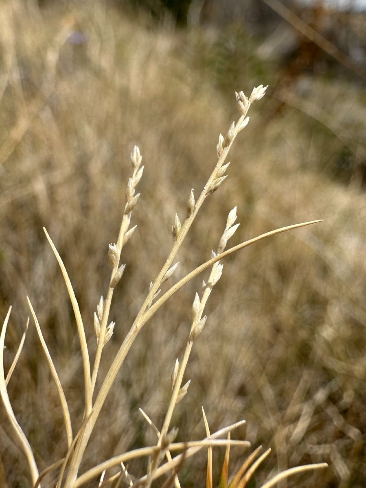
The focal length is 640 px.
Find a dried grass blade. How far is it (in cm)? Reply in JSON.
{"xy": [78, 325], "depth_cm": 7.7}
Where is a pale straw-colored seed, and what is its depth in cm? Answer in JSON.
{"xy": [175, 373], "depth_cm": 7.4}
